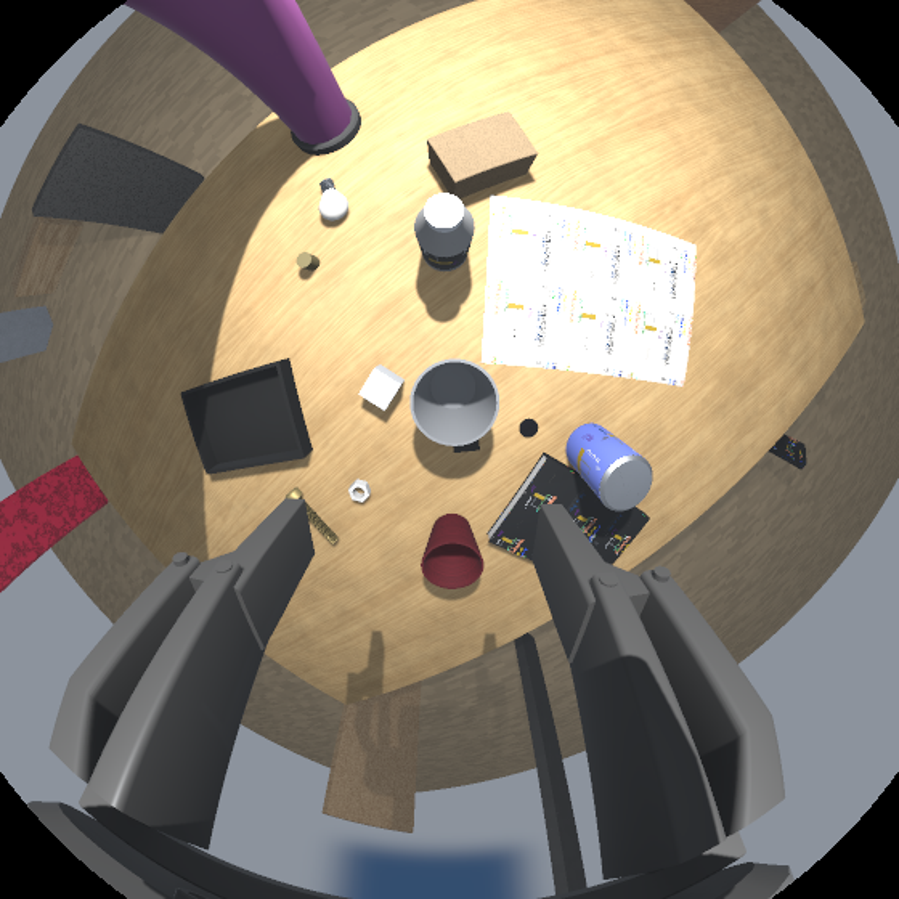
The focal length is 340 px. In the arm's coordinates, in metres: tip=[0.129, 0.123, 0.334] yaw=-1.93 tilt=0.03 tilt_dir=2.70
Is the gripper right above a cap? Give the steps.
Cap: pixel (307, 260)
Spot straight below the gripper: (439, 381)
Error right in the picture ~ -0.153 m
Error up in the picture ~ 0.148 m
Picture right, in the arm's axes = (cos(yaw), sin(yaw)) = (cos(-1.93), sin(-1.93)) = (-0.352, -0.936)
Picture up, in the arm's axes = (-sin(yaw), cos(yaw)) = (0.936, -0.352)
Move = error right * picture right + error up * picture up = -0.153 * (-0.352, -0.936) + 0.148 * (0.936, -0.352) = (0.192, 0.091) m
New position = tip + move = (0.129, 0.123) + (0.192, 0.091) = (0.321, 0.214) m
Distance to move = sqrt(0.192**2 + 0.091**2) = 0.212 m
Lined up (within 0.02 m)? 0.212 >= 0.02, so no
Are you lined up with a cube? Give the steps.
Cube: pixel (381, 387)
Spot straight below the gripper: (439, 381)
Error right in the picture ~ -0.065 m
Error up in the picture ~ -0.003 m
Picture right, in the arm's axes = (cos(yaw), sin(yaw)) = (cos(-1.93), sin(-1.93)) = (-0.352, -0.936)
Picture up, in the arm's axes = (-sin(yaw), cos(yaw)) = (0.936, -0.352)
Move = error right * picture right + error up * picture up = -0.065 * (-0.352, -0.936) + (-0.003) * (0.936, -0.352) = (0.020, 0.062) m
New position = tip + move = (0.129, 0.123) + (0.020, 0.062) = (0.149, 0.185) m
Distance to move = sqrt(0.020**2 + 0.062**2) = 0.065 m
Lined up (within 0.02 m)? 0.065 >= 0.02, so no
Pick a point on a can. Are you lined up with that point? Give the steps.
Can: pixel (609, 466)
Spot straight below the gripper: (439, 381)
Error right in the picture ~ 0.173 m
Error up in the picture ~ -0.060 m
Picture right, in the arm's axes = (cos(yaw), sin(yaw)) = (cos(-1.93), sin(-1.93)) = (-0.352, -0.936)
Picture up, in the arm's axes = (-sin(yaw), cos(yaw)) = (0.936, -0.352)
Move = error right * picture right + error up * picture up = 0.173 * (-0.352, -0.936) + (-0.060) * (0.936, -0.352) = (-0.117, -0.141) m
New position = tip + move = (0.129, 0.123) + (-0.117, -0.141) = (0.012, -0.018) m
Distance to move = sqrt((-0.117)**2 + (-0.141)**2) = 0.183 m
Lined up (within 0.02 m)? 0.183 >= 0.02, so no
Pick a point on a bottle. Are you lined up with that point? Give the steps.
Bottle: pixel (443, 240)
Spot straight below the gripper: (439, 381)
Error right in the picture ~ 0.003 m
Error up in the picture ~ 0.139 m
Picture right, in the arm's axes = (cos(yaw), sin(yaw)) = (cos(-1.93), sin(-1.93)) = (-0.352, -0.936)
Picture up, in the arm's axes = (-sin(yaw), cos(yaw)) = (0.936, -0.352)
Move = error right * picture right + error up * picture up = 0.003 * (-0.352, -0.936) + 0.139 * (0.936, -0.352) = (0.129, -0.052) m
New position = tip + move = (0.129, 0.123) + (0.129, -0.052) = (0.258, 0.071) m
Distance to move = sqrt(0.129**2 + (-0.052)**2) = 0.139 m
Lined up (within 0.02 m)? 0.139 >= 0.02, so no
